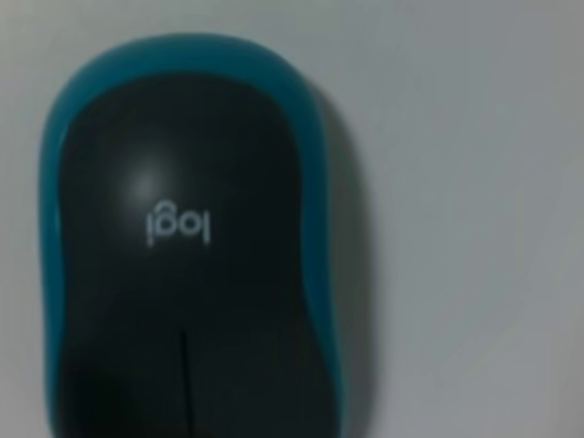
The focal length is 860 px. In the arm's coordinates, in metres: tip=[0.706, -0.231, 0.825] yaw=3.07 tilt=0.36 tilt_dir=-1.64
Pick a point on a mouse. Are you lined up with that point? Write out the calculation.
Mouse: pixel (191, 270)
Spot straight below the gripper: (262, 344)
Offset right in the image ≈ -0.012 m
Offset up in the image ≈ 0.013 m
Image right, in the arm's axes = (cos(yaw), sin(yaw)) = (cos(3.07), sin(3.07)) = (-0.997, 0.072)
Image up, in the arm's axes = (-sin(yaw), cos(yaw)) = (-0.072, -0.997)
Move = offset right * image right + offset up * image up = -0.012 * (-0.997, 0.072) + 0.013 * (-0.072, -0.997) = (0.011, -0.014) m
New position = tip + move = (0.706, -0.231) + (0.011, -0.014) = (0.717, -0.245) m
Distance to move = sqrt(0.011^2 + (-0.014)^2) = 0.018 m
Lined up (within 0.02 m)? 0.018 < 0.02, so yes
